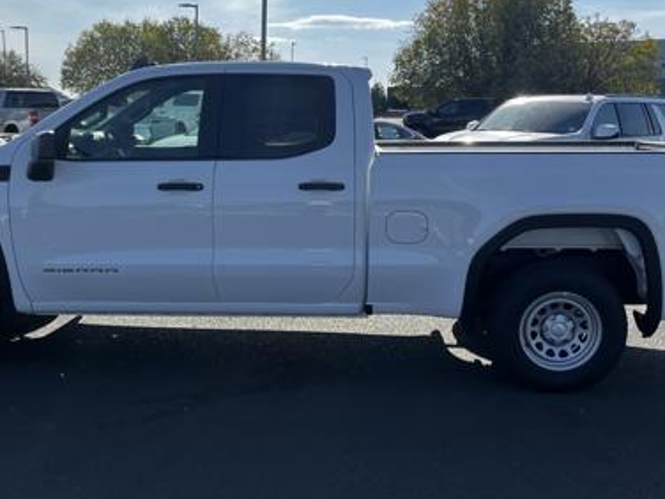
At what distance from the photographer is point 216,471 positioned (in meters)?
4.36

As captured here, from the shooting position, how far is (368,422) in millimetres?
5065

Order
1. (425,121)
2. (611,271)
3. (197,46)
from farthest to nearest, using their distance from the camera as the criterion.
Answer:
(197,46), (425,121), (611,271)

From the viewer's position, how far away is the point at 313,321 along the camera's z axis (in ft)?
23.9

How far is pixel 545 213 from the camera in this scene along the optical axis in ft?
17.7

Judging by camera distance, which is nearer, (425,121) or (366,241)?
(366,241)

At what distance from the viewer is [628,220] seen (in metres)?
5.44

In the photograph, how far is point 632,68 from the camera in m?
44.3

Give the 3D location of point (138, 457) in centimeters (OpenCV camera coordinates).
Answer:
(-97, 104, 450)

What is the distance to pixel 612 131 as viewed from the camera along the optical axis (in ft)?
39.5

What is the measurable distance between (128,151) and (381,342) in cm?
242

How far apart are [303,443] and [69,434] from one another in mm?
1250

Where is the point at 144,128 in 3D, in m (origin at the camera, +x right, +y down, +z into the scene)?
(-1.16, -0.75, 5.54)

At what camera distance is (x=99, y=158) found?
5475 millimetres

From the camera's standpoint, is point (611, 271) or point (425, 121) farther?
point (425, 121)

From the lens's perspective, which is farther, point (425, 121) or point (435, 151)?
point (425, 121)

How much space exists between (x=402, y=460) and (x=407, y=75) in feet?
136

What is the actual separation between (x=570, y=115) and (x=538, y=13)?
31.0 m

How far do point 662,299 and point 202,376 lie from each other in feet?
9.44

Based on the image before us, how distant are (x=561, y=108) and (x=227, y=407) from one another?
9453 mm

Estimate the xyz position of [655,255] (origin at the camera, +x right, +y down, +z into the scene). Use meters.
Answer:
(1.91, 0.04, 5.48)

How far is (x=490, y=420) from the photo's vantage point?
5.17m

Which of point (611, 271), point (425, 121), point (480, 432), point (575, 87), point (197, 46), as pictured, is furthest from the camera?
point (197, 46)
